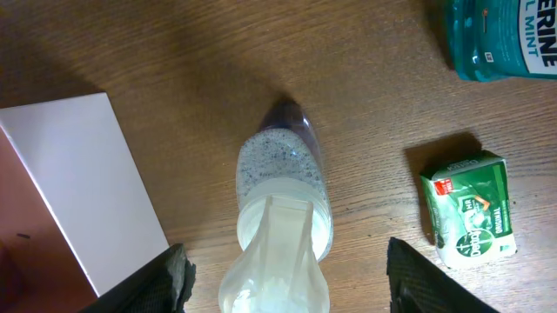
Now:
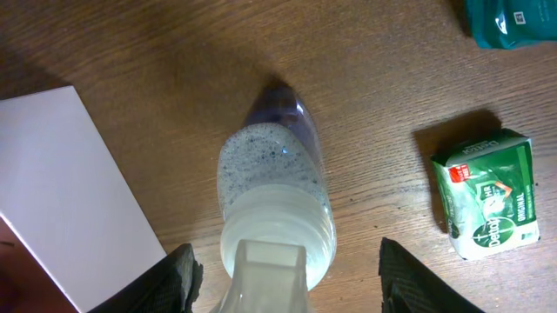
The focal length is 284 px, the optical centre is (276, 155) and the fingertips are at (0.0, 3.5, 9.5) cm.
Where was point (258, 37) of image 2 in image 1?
[272, 60]
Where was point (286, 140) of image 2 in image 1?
[296, 143]
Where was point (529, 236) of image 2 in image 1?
[507, 248]
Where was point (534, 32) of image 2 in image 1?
[502, 69]
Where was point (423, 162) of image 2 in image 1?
[413, 176]
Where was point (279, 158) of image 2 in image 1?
[289, 157]
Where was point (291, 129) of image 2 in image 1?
[300, 135]
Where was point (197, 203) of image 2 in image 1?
[205, 204]
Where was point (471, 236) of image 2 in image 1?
[454, 245]
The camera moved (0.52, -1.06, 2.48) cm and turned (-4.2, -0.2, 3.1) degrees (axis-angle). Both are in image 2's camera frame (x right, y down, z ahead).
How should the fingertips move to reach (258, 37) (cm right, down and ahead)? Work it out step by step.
In image 1: (272, 60)
Lens distortion: small
With the camera's turn undone = (272, 60) rotated by (4.2, 0.2, -3.1) degrees = (267, 37)
Disparity in x = 267 − 258 = 9 px, too small to triangulate
Estimated depth ≈ 18.7 cm
Right of the camera = (x − centre x) × depth ÷ focal length = (258 − 276) × 18.7 ÷ 284 = -1.2 cm
Down from the camera = (y − centre y) × depth ÷ focal length = (37 − 155) × 18.7 ÷ 284 = -7.8 cm
From the fingertips = (right, down, depth) − fingertips = (-1.2, -7.8, 18.7) − (0.0, 3.5, 9.5) = (-1.2, -11.3, 9.2) cm
Between the fingers? no
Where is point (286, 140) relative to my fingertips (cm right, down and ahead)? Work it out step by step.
In image 1: (296, 143)
Lens distortion: small
With the camera's turn undone = (296, 143) rotated by (4.2, 0.2, -3.1) degrees = (296, 121)
Disparity in y = 121 − 140 = -19 px
Pixels from centre = 121 − 155 = -34 px
Depth = (focal length × move down − pixels from centre × move ahead) ÷ disparity = (284 × (-1.06) − (-34) × 2.48) ÷ (-19) = (-301.04 − (-84.32)) ÷ (-19) = -216.72 ÷ (-19) = 11.4 cm
Right of the camera = (x − centre x) × depth ÷ focal length = (286 − 276) × 11.4 ÷ 284 = 0.4 cm
Down from the camera = (y − centre y) × depth ÷ focal length = (140 − 155) × 11.4 ÷ 284 = -0.6 cm
From the fingertips = (right, down, depth) − fingertips = (0.4, -0.6, 11.4) − (0.0, 3.5, 9.5) = (0.4, -4.1, 1.9) cm
Between the fingers? no
